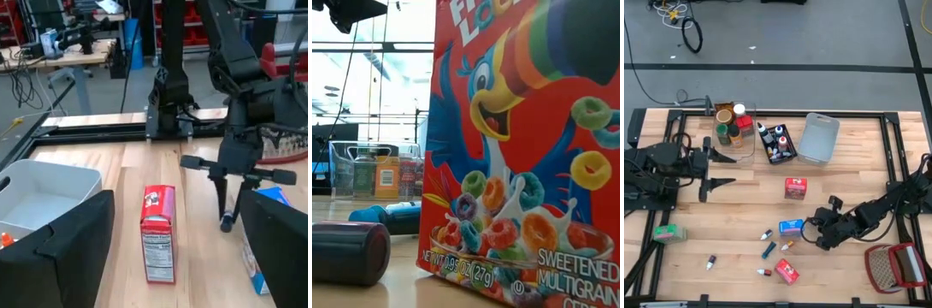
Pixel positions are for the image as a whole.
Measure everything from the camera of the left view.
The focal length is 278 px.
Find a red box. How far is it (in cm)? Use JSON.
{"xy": [158, 231], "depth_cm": 32.8}
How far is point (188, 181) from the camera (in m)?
0.58
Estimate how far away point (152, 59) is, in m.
4.25
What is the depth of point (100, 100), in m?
3.27
